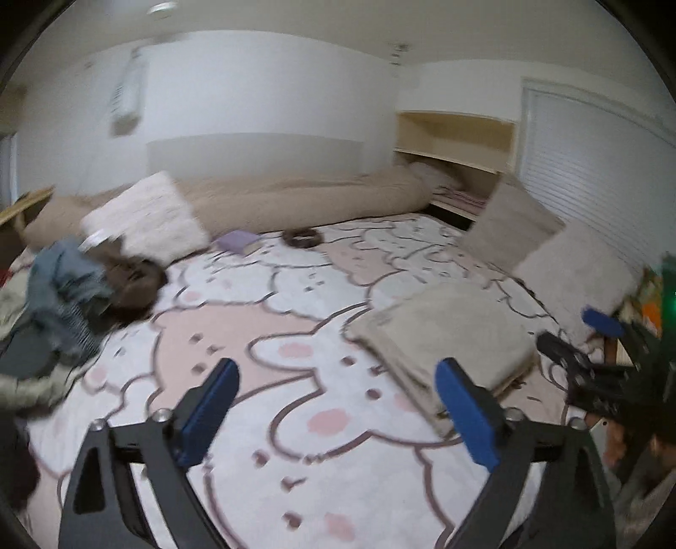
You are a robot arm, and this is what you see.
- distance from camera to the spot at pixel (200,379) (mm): 378
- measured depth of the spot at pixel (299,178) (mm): 1085
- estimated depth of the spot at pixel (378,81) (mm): 1130
